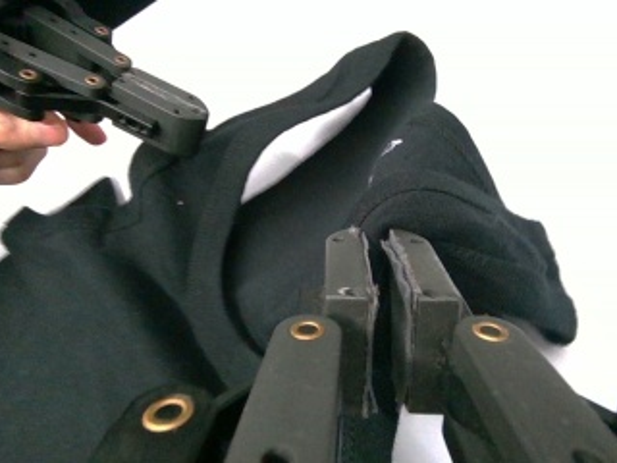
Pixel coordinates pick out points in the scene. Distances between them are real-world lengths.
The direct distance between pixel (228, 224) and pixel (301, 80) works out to 133 mm.
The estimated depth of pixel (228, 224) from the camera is 217 mm.
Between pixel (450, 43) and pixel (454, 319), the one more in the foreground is pixel (454, 319).
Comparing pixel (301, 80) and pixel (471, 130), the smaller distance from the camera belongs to pixel (471, 130).
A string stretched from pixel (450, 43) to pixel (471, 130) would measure 80 mm.
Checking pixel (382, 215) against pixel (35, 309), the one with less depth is pixel (382, 215).
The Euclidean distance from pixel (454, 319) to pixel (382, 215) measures 35 mm.
